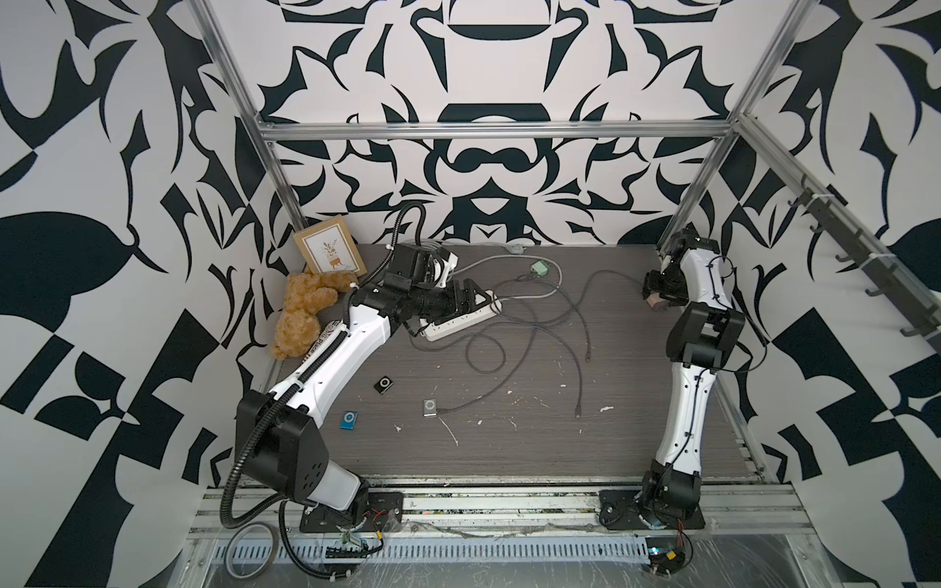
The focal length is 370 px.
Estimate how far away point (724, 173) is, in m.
1.010
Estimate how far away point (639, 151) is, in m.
1.014
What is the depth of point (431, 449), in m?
0.836
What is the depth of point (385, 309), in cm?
56.3
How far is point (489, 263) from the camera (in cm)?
117.6
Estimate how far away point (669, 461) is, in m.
0.672
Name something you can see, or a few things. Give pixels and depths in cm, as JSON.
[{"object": "dark usb cable yellow charger", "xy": [538, 325], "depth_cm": 103.0}, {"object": "tan teddy bear", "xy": [307, 294], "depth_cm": 98.8}, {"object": "black mp3 player", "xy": [384, 383], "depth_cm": 91.8}, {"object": "blue mp3 player", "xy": [349, 419], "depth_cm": 86.7}, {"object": "framed plant picture", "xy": [328, 246], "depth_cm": 107.0}]
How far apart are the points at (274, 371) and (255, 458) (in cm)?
63.1
